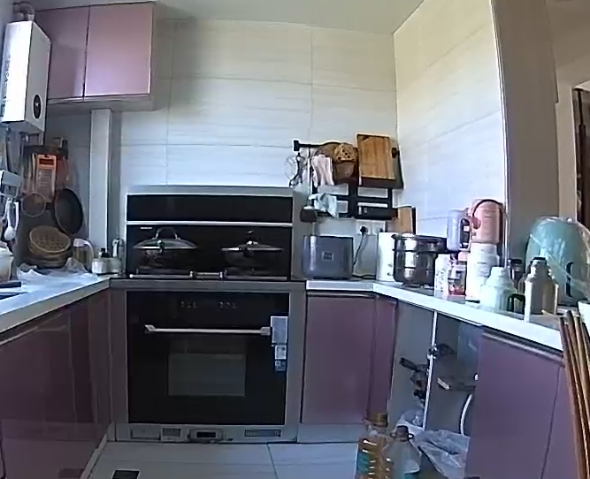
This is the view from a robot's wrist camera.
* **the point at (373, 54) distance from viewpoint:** 10 feet
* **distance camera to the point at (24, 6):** 8 feet
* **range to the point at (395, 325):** 8 feet
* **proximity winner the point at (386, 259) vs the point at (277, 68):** the point at (386, 259)
